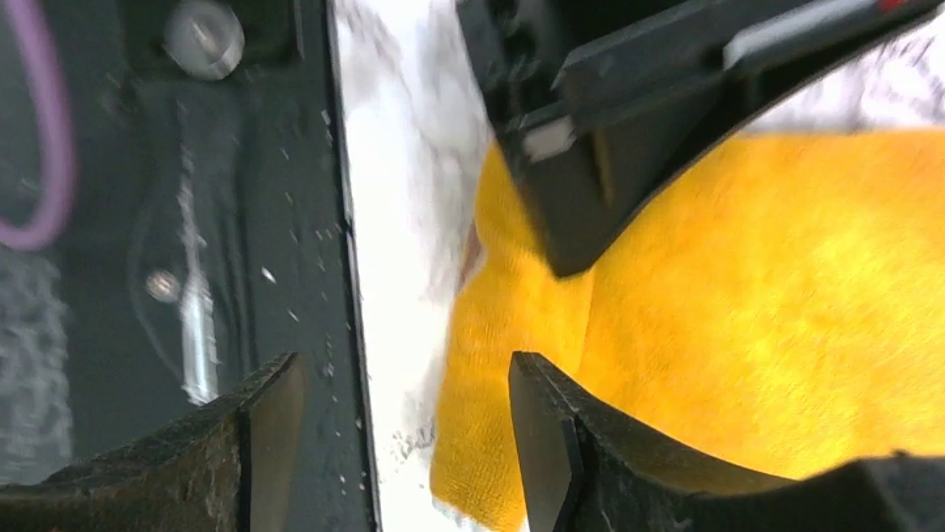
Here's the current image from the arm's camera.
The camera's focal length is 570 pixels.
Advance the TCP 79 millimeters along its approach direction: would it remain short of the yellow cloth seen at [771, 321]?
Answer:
No.
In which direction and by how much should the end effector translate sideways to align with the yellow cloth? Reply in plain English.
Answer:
Roughly 125 millimeters to the right for the yellow cloth.
